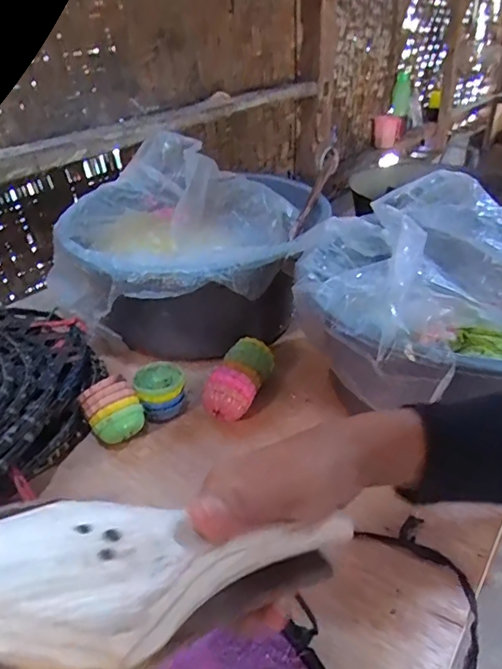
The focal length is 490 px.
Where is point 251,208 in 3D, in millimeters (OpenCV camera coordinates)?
(2, -228, 888)

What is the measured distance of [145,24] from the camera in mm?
1061

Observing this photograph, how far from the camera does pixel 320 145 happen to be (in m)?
1.563

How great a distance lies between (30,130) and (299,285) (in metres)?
0.722

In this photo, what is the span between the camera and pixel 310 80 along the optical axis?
1.473 meters

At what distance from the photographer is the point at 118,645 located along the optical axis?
6.43 inches

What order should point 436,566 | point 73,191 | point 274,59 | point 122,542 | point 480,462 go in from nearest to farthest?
point 122,542, point 480,462, point 436,566, point 73,191, point 274,59

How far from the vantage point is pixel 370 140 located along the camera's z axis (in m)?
1.929

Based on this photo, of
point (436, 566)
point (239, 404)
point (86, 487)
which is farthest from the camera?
point (239, 404)

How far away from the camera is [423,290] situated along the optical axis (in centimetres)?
61.2

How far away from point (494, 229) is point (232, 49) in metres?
0.953

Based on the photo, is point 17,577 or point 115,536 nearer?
point 17,577

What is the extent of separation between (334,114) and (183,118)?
29.95 inches

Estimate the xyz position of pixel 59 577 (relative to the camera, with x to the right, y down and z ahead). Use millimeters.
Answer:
(-65, 82, 165)

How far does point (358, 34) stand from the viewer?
1650mm

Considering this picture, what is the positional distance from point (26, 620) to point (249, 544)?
9.6 centimetres

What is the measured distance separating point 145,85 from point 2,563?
3.702 feet

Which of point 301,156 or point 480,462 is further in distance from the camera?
point 301,156

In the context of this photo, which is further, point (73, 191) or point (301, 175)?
point (301, 175)

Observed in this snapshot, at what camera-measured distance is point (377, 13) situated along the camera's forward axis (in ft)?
5.631

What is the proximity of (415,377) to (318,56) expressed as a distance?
1.297 metres

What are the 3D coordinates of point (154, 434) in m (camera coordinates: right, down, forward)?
(-0.118, 0.122, 0.594)

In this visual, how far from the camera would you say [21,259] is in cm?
98.5
